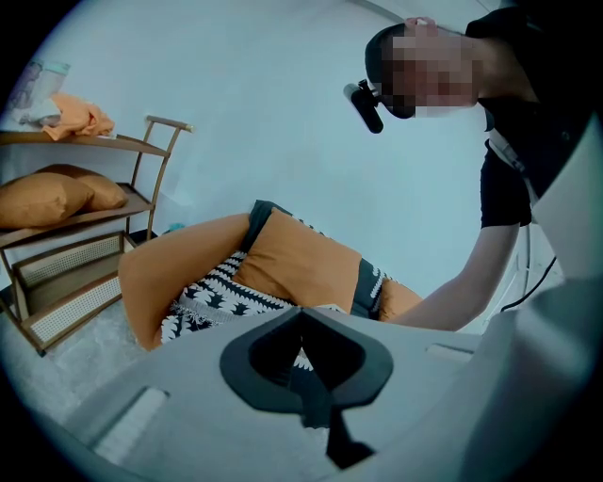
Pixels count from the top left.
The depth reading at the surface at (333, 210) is 79.2 centimeters.
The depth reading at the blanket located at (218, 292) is 39.1 centimeters.
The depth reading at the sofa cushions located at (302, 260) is 56.5 centimeters.
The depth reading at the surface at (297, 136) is 67.8 centimeters.
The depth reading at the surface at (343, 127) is 66.1 centimeters.
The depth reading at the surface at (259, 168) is 72.2 centimeters.
